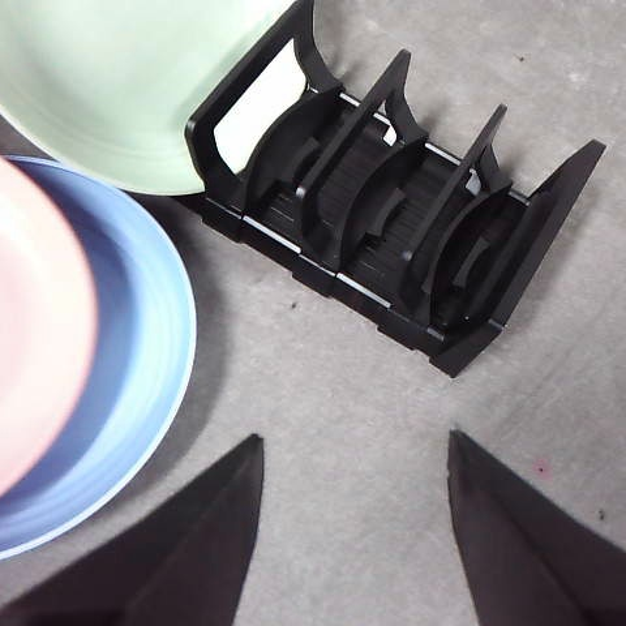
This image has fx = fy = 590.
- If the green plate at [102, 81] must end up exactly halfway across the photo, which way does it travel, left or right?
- Right.
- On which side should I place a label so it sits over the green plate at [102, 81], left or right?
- Left.
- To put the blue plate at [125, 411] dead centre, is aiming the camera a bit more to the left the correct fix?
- Yes.
